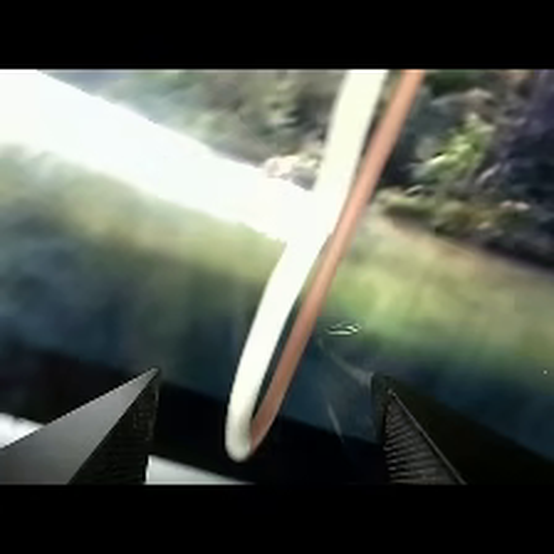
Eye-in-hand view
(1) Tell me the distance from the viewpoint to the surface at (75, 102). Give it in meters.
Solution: Its depth is about 0.201 m.
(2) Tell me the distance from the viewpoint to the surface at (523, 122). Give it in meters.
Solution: Its depth is about 0.201 m.
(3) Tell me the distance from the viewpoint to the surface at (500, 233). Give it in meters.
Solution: Its depth is about 0.213 m.
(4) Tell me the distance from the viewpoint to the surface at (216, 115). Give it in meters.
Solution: Its depth is about 0.202 m.
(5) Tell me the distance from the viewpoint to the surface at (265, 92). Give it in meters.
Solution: Its depth is about 0.200 m.
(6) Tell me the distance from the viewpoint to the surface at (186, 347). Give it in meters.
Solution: Its depth is about 0.225 m.
